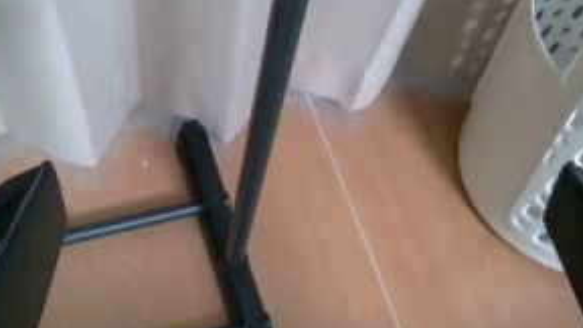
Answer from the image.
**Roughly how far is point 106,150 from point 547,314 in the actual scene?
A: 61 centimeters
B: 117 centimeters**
A

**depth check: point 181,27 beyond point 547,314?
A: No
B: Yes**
A

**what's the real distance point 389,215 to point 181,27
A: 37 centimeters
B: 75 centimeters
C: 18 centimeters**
A

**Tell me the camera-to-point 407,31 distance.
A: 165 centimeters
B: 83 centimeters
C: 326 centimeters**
B

